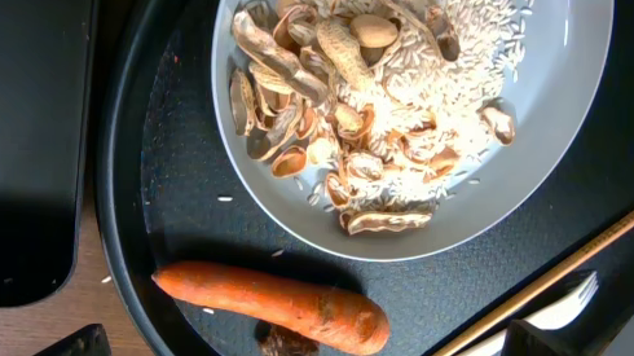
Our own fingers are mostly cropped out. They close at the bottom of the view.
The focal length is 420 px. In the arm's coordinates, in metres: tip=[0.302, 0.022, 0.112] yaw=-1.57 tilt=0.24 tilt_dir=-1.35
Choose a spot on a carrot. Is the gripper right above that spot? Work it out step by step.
Carrot: at (271, 306)
Going straight down, the gripper lands at: (255, 184)
Offset right in the picture: about 0.005 m
Offset up in the picture: about -0.066 m
Picture right, in the arm's axes = (cos(yaw), sin(yaw)) = (cos(-1.57), sin(-1.57)) = (0.001, -1.000)
Picture up, in the arm's axes = (-sin(yaw), cos(yaw)) = (1.000, 0.001)
Move = offset right * picture right + offset up * picture up = 0.005 * (0.001, -1.000) + (-0.066) * (1.000, 0.001) = (-0.066, -0.005) m
New position = tip + move = (0.302, 0.022) + (-0.066, -0.005) = (0.236, 0.017) m
Length of the move = sqrt((-0.066)^2 + (-0.005)^2) = 0.066 m
Lined up (within 0.02 m)? 0.066 >= 0.02, so no
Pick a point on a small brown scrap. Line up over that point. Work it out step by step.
Small brown scrap: at (291, 355)
Going straight down, the gripper lands at: (255, 184)
Offset right in the picture: about 0.016 m
Offset up in the picture: about -0.104 m
Picture right, in the arm's axes = (cos(yaw), sin(yaw)) = (cos(-1.57), sin(-1.57)) = (0.001, -1.000)
Picture up, in the arm's axes = (-sin(yaw), cos(yaw)) = (1.000, 0.001)
Move = offset right * picture right + offset up * picture up = 0.016 * (0.001, -1.000) + (-0.104) * (1.000, 0.001) = (-0.104, -0.016) m
New position = tip + move = (0.302, 0.022) + (-0.104, -0.016) = (0.198, 0.006) m
Length of the move = sqrt((-0.104)^2 + (-0.016)^2) = 0.105 m
Already lined up (within 0.02 m)? 0.105 >= 0.02, so no
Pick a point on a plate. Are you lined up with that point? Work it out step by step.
Plate: at (568, 104)
Going straight down, the gripper lands at: (255, 184)
Offset right in the picture: about 0.159 m
Offset up in the picture: about 0.030 m
Picture right, in the arm's axes = (cos(yaw), sin(yaw)) = (cos(-1.57), sin(-1.57)) = (0.001, -1.000)
Picture up, in the arm's axes = (-sin(yaw), cos(yaw)) = (1.000, 0.001)
Move = offset right * picture right + offset up * picture up = 0.159 * (0.001, -1.000) + 0.030 * (1.000, 0.001) = (0.030, -0.159) m
New position = tip + move = (0.302, 0.022) + (0.030, -0.159) = (0.332, -0.137) m
Length of the move = sqrt(0.030^2 + (-0.159)^2) = 0.162 m
Lined up (within 0.02 m)? 0.162 >= 0.02, so no
